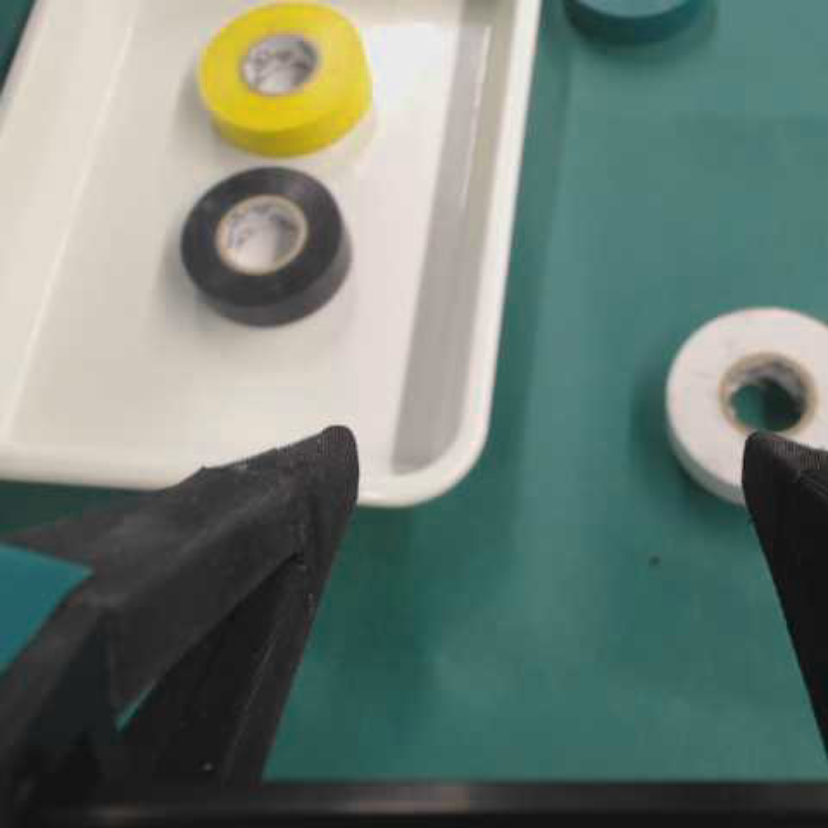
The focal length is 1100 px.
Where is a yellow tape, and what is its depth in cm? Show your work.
Location: (285, 81)
Endpoints: (204, 99), (365, 59)
Span in pixels = √((365 - 204)² + (99 - 59)²) = 166 px
True span ≈ 7.3 cm
Distance = focal length × true span / span in pixels = 1100 × 7.3 / 166 = 48.4 cm
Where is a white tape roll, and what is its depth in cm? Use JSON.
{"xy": [749, 345], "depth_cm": 43.1}
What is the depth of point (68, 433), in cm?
44.9
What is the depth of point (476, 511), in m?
0.427
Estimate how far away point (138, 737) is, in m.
0.125
